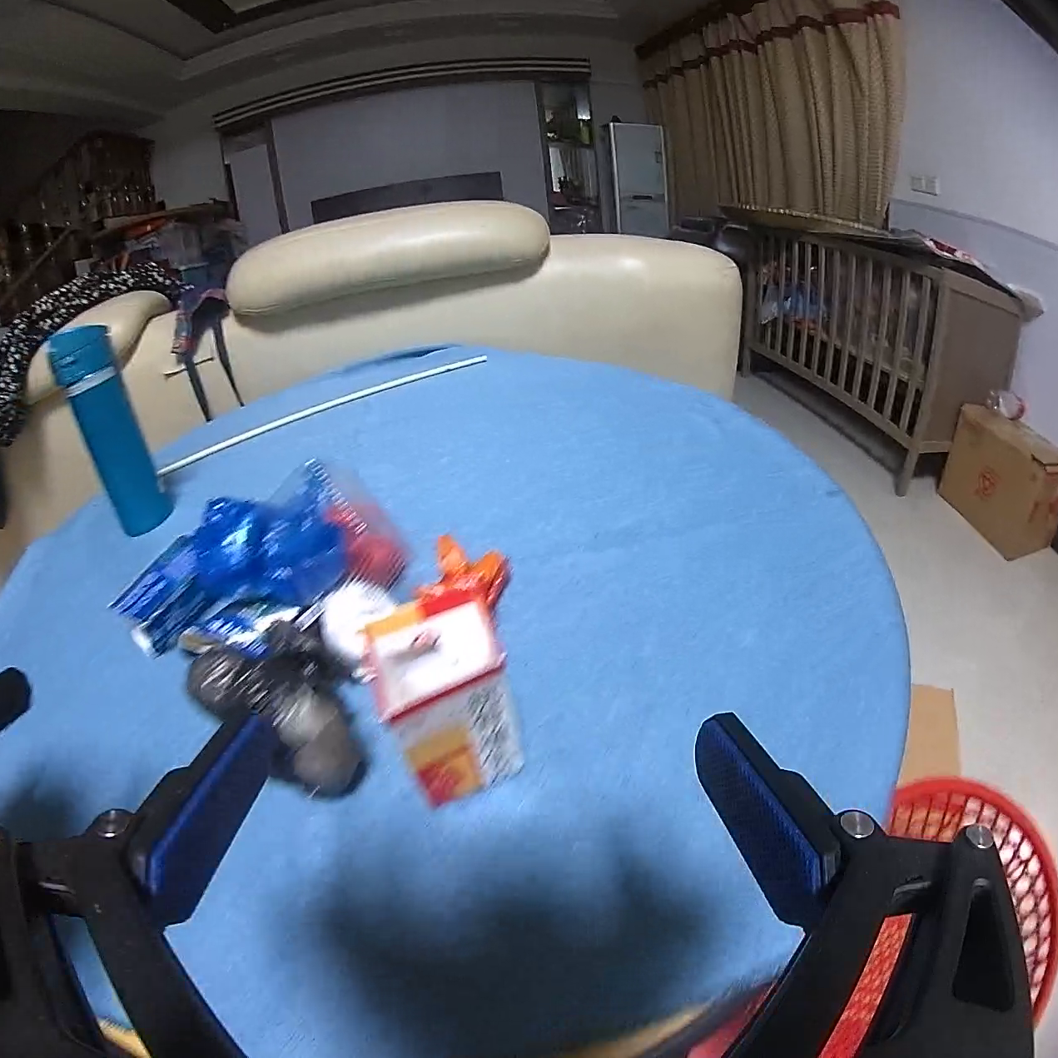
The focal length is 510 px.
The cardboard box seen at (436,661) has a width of 0.045 m.
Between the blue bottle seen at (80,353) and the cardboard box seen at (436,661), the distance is 0.430 m.
